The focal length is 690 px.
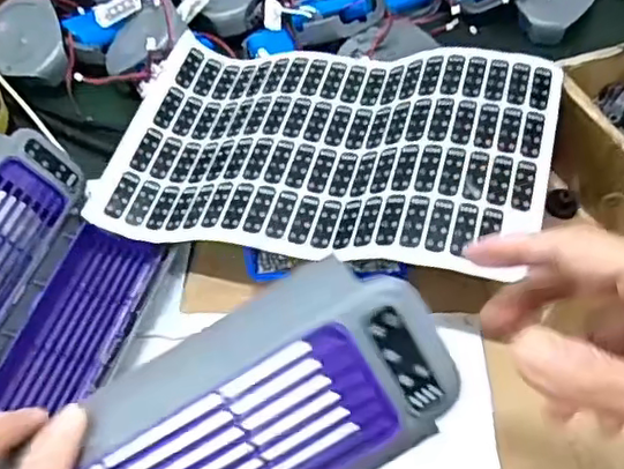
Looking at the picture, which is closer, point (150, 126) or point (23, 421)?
point (23, 421)

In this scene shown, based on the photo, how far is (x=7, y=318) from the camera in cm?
43.1

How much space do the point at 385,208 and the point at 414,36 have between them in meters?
0.209

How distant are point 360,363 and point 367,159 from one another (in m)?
0.255

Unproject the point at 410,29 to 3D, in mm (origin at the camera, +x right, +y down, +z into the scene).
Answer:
(79, -158, 587)

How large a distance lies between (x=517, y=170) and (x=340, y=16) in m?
0.213

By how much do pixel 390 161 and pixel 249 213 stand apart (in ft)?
0.317

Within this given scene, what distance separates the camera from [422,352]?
0.237 m

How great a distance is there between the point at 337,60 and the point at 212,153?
0.386ft

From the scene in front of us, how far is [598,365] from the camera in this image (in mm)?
225

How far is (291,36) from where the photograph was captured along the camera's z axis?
606mm

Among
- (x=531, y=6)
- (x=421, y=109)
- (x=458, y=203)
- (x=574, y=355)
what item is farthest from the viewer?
(x=531, y=6)

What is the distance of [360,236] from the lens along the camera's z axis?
427 millimetres

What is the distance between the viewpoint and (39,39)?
0.586 meters

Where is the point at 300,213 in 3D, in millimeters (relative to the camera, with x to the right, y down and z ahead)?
(-7, -12, 451)

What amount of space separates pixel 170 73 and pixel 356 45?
147 millimetres

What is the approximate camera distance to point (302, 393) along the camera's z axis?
9.51 inches

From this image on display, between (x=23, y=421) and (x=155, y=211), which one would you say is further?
(x=155, y=211)

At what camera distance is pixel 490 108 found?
0.472 m

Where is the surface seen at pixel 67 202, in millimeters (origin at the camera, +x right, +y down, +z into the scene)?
(-165, -19, 480)

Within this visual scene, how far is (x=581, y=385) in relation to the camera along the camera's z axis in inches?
8.85

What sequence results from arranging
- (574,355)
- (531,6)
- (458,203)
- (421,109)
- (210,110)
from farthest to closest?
1. (531,6)
2. (210,110)
3. (421,109)
4. (458,203)
5. (574,355)

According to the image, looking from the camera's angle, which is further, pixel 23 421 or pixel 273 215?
pixel 273 215
